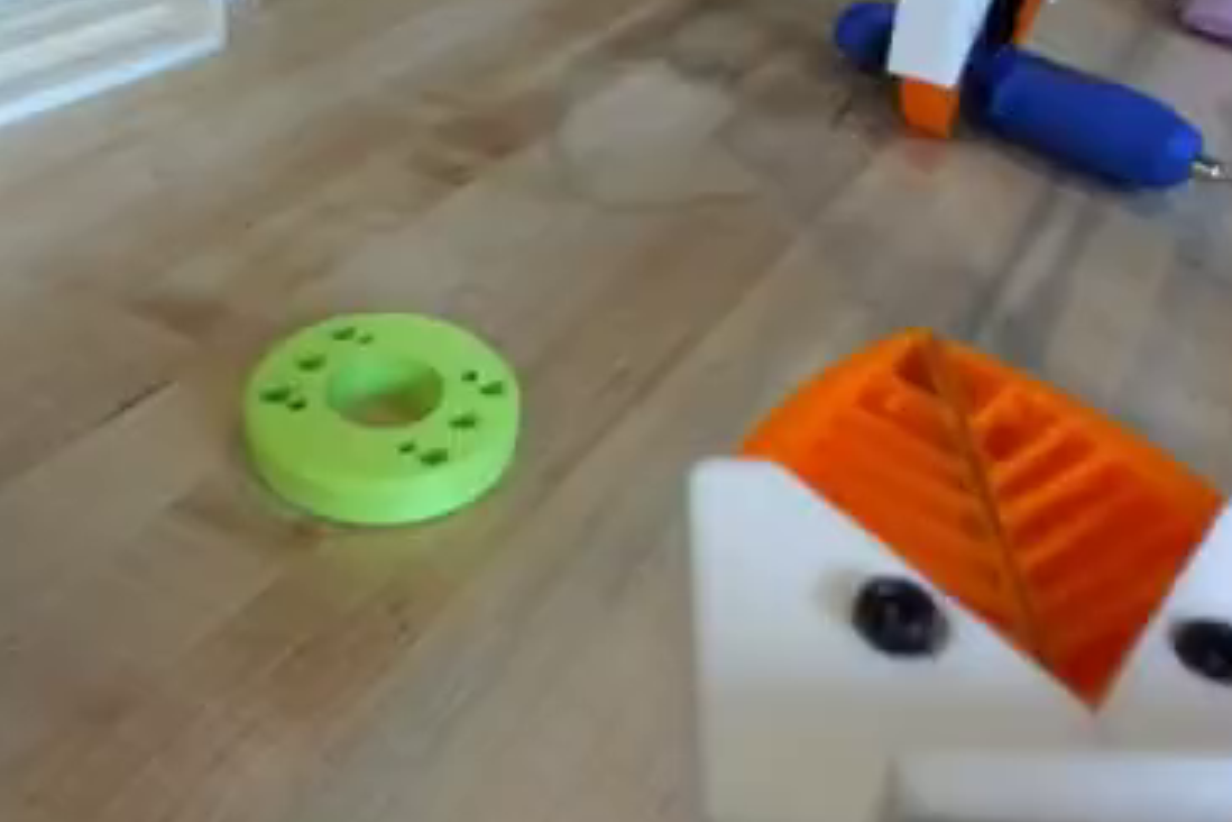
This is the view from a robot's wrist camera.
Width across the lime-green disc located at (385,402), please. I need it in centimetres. ~8.8 centimetres
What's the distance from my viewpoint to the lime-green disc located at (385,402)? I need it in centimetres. ~42.2 centimetres
